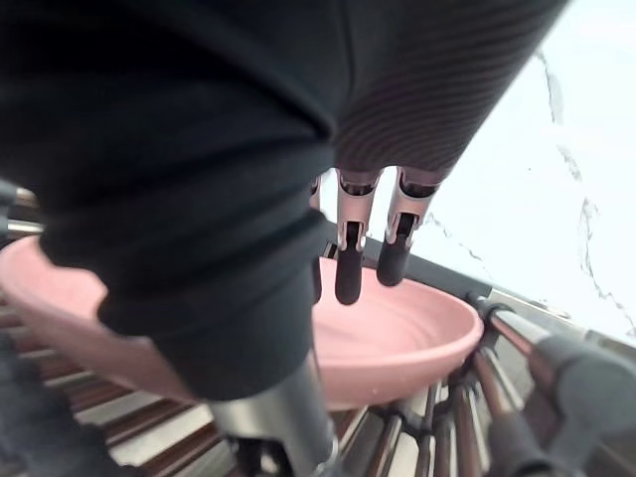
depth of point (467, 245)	382mm
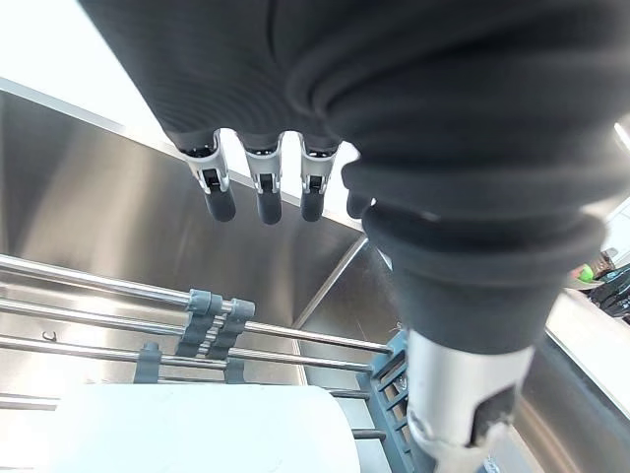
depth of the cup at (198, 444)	129mm
